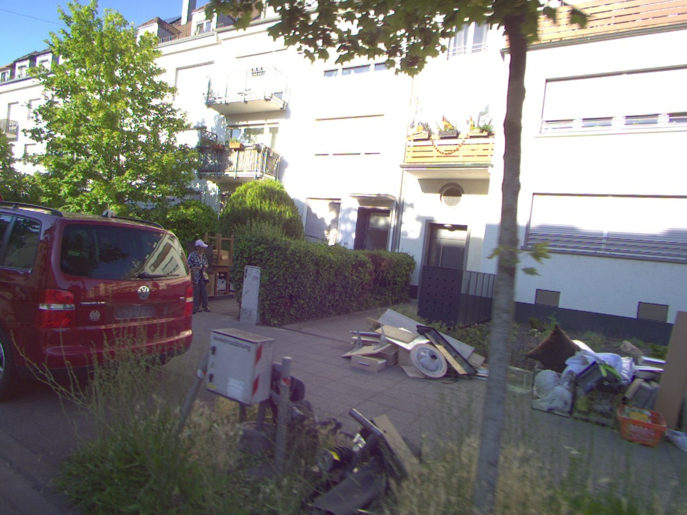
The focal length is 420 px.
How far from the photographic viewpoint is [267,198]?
47.5 ft

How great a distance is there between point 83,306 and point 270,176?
46.1 feet

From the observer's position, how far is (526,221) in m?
2.01

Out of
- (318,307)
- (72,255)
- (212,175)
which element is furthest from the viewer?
(212,175)

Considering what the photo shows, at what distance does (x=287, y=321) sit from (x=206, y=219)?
32.6ft

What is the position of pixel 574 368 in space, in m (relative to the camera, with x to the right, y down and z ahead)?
(2.67, 1.24, 4.95)

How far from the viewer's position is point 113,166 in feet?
46.1

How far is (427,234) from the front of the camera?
14261 millimetres

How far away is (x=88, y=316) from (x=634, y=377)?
561 cm

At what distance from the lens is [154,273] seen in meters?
4.04

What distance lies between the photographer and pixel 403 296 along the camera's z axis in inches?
527

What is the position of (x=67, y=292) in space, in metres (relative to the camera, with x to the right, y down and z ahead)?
(-2.21, 0.27, 3.33)

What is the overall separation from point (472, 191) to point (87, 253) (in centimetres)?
1235

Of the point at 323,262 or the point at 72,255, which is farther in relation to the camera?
the point at 323,262

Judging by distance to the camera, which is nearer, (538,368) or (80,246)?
(80,246)

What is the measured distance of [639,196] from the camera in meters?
10.5

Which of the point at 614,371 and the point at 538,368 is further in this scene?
the point at 538,368

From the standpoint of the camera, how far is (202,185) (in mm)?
19809

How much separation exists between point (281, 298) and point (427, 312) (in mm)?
2953

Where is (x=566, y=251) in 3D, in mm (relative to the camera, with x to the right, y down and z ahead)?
(5684, -138, 10972)

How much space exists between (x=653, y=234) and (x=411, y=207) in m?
6.76

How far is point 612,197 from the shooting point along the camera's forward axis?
10.7 metres

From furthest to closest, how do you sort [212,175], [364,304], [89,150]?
[212,175] → [89,150] → [364,304]
